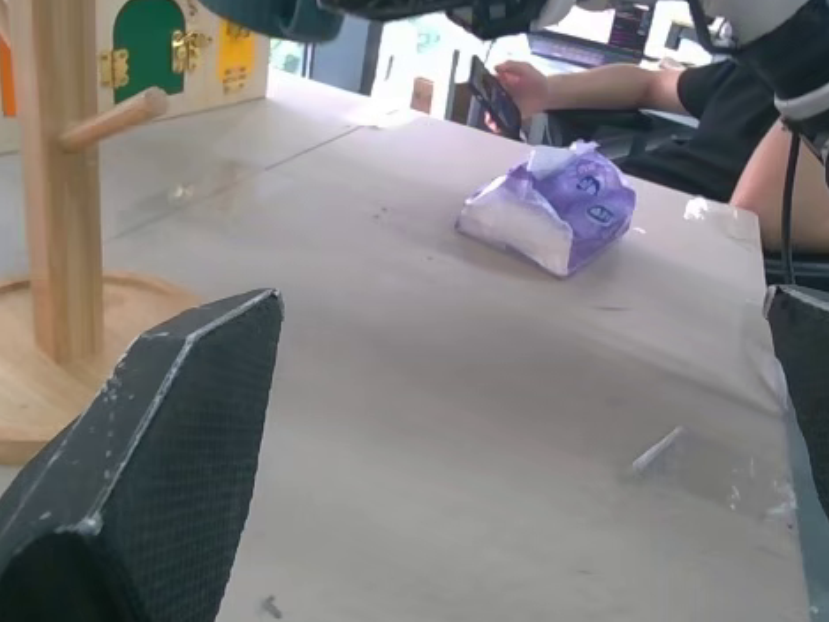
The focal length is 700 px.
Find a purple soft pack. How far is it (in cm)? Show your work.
Pixel: (562, 205)
Endpoints: (514, 168), (585, 263)
Span in the image = sqrt((585 - 514)^2 + (263 - 168)^2) = 119 px
Actual span ≈ 7.9 cm
Distance = focal length * actual span / span in the image = 700 * 7.9 / 119 = 46.5 cm
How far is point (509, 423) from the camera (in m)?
0.312
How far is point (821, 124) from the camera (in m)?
0.338
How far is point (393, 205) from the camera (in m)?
0.503
